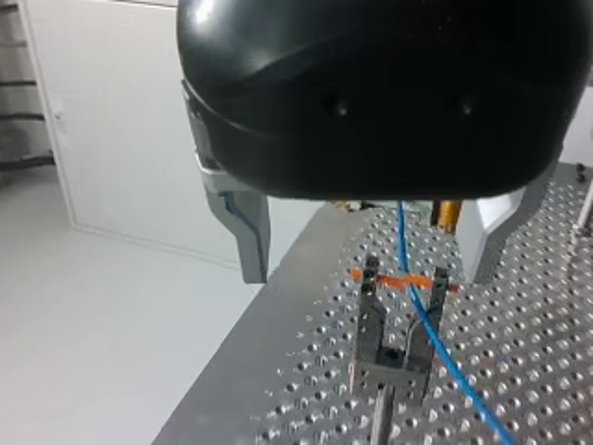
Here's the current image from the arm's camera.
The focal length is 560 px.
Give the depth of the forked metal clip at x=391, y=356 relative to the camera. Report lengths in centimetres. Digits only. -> 23
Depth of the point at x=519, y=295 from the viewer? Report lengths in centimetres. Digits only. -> 46
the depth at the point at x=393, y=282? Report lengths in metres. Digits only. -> 0.21
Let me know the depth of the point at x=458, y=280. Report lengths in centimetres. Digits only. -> 47
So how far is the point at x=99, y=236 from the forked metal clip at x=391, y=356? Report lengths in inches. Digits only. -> 66
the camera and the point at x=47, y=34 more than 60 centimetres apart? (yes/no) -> yes
